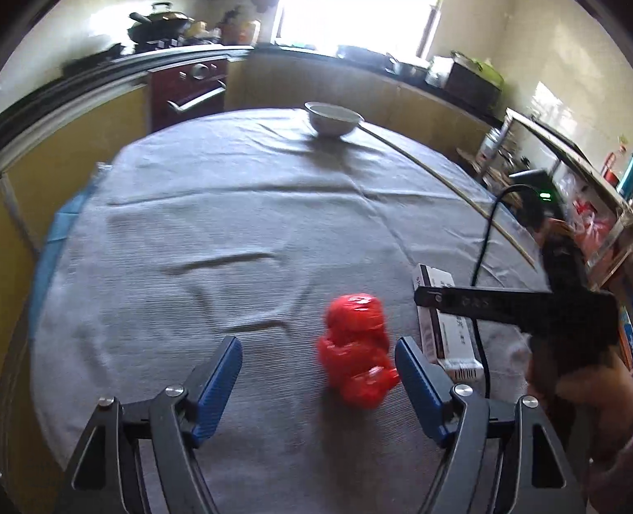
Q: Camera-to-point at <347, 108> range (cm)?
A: 129.3 cm
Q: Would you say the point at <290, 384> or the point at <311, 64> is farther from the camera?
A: the point at <311, 64>
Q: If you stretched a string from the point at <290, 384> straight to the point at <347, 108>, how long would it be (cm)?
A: 150.3 cm
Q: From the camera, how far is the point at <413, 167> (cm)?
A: 48.0 cm
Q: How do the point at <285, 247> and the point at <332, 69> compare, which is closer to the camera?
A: the point at <285, 247>
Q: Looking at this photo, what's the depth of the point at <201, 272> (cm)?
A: 20.6 cm
